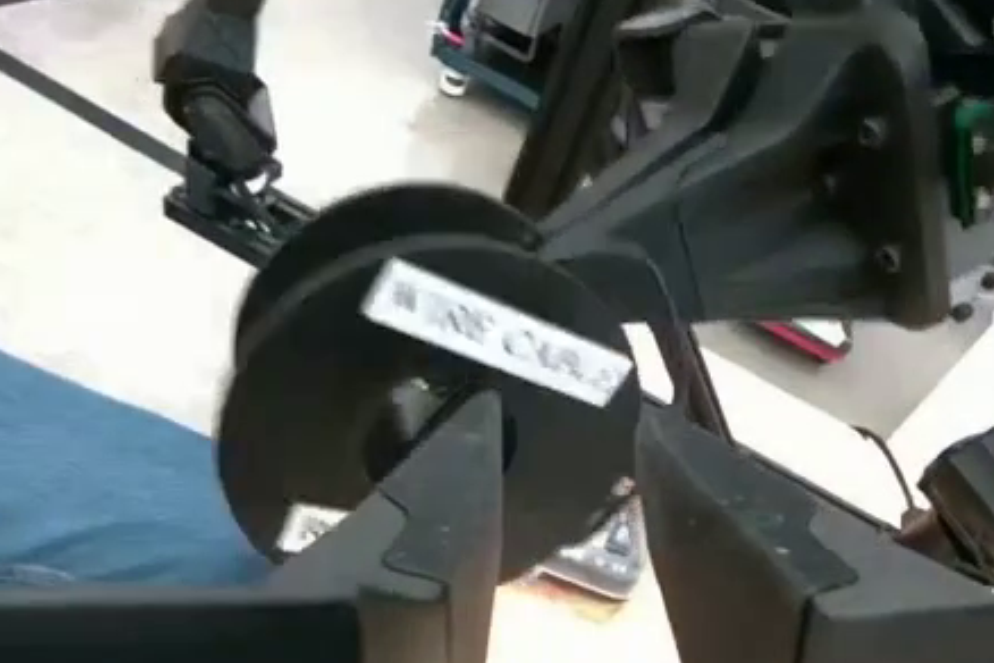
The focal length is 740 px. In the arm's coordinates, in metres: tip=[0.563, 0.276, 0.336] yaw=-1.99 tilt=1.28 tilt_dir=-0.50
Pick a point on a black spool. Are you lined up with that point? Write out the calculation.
Black spool: at (423, 387)
Where the gripper would land, going straight down: (545, 493)
Gap right in the picture ~ -0.024 m
Gap up in the picture ~ 0.004 m
Picture right, in the arm's axes = (cos(yaw), sin(yaw)) = (cos(-1.99), sin(-1.99)) = (-0.407, -0.913)
Picture up, in the arm's axes = (-sin(yaw), cos(yaw)) = (0.913, -0.407)
Move = gap right * picture right + gap up * picture up = -0.024 * (-0.407, -0.913) + 0.004 * (0.913, -0.407) = (0.013, 0.020) m
Goal = tip + move = (0.563, 0.276) + (0.013, 0.020) = (0.576, 0.296) m
Length of the move = sqrt(0.013**2 + 0.020**2) = 0.024 m
Lined up (within 0.02 m)? 0.024 >= 0.02, so no
